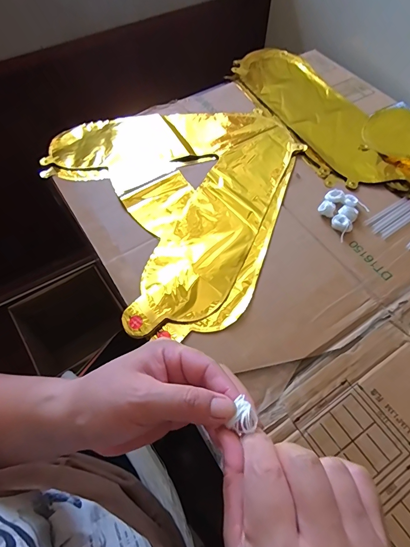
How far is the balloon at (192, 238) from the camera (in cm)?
49.0
